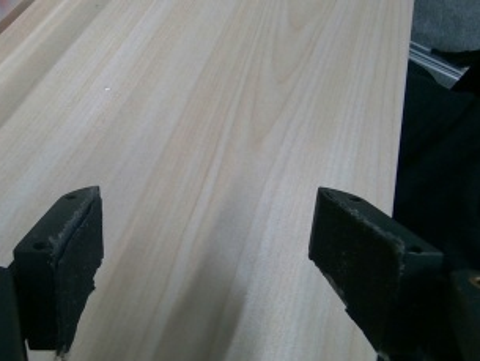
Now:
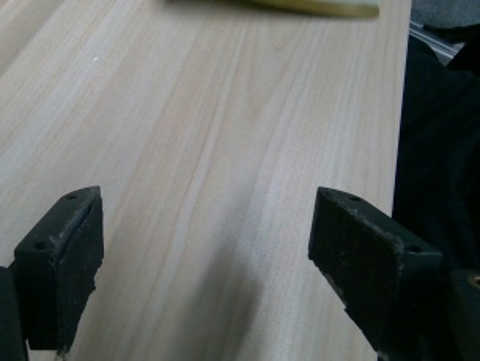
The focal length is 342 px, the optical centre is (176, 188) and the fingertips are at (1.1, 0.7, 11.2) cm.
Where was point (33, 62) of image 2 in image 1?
[50, 92]
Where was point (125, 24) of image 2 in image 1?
[135, 57]
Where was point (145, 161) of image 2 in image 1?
[152, 187]
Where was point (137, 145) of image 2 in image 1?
[144, 172]
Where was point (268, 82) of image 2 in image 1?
[270, 112]
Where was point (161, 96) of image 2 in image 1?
[168, 126]
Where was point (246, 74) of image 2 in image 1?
[249, 105]
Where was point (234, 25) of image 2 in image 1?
[239, 60]
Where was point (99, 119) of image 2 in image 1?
[110, 146]
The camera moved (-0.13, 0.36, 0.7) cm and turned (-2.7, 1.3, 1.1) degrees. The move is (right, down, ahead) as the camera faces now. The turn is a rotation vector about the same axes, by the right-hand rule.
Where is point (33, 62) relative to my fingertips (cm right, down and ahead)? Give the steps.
Same point in image 1: (50, 92)
Lens distortion: small
Without the rotation = (50, 92) rotated by (2.7, -1.3, -1.1) degrees = (37, 76)
Parallax in y = 76 - 62 = 14 px
Pixels from centre = 76 - 188 = -112 px
Depth = (focal length · move down - pixels from centre · move ahead) / parallax = (342 · 0.36 - (-112) · 0.7) / 14 = (123.12 - (-78.4)) / 14 = 201.52 / 14 = 14.4 cm
Right of the camera = (x - centre x) · depth / focal length = (33 - 176) · 14.4 / 342 = -6.0 cm
Down from the camera = (y - centre y) · depth / focal length = (62 - 188) · 14.4 / 342 = -5.3 cm
From the fingertips = (right, down, depth) - fingertips = (-6.0, -5.3, 14.4) - (1.1, 0.7, 11.2) = (-7.1, -6.0, 3.2) cm
Between the fingers? no
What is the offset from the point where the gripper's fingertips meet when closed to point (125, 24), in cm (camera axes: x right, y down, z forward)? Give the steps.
Same point in image 1: (135, 57)
Lens distortion: small
Without the rotation = (135, 57) rotated by (2.7, -1.3, -1.1) degrees = (124, 39)
Parallax in y = 39 - 24 = 15 px
Pixels from centre = 39 - 188 = -149 px
Depth = (focal length · move down - pixels from centre · move ahead) / parallax = (342 · 0.36 - (-149) · 0.7) / 15 = (123.12 - (-104.3)) / 15 = 227.42 / 15 = 15.2 cm
Right of the camera = (x - centre x) · depth / focal length = (125 - 176) · 15.2 / 342 = -2.3 cm
Down from the camera = (y - centre y) · depth / focal length = (24 - 188) · 15.2 / 342 = -7.3 cm
From the fingertips = (right, down, depth) - fingertips = (-2.3, -7.3, 15.2) - (1.1, 0.7, 11.2) = (-3.4, -8.0, 4.0) cm
Between the fingers? no
